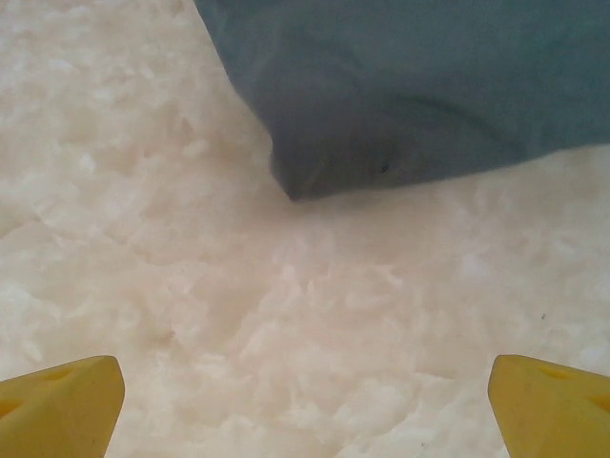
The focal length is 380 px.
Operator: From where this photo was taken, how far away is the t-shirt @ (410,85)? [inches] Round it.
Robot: 8 in.
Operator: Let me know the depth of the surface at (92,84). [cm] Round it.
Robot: Somewhere near 29 cm.
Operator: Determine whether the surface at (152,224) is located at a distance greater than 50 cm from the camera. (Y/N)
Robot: N
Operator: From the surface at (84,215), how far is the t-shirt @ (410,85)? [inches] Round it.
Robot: About 9 in, straight-line.
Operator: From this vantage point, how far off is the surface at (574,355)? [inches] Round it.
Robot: 8 in, roughly.
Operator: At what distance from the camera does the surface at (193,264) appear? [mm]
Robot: Close to 244 mm.
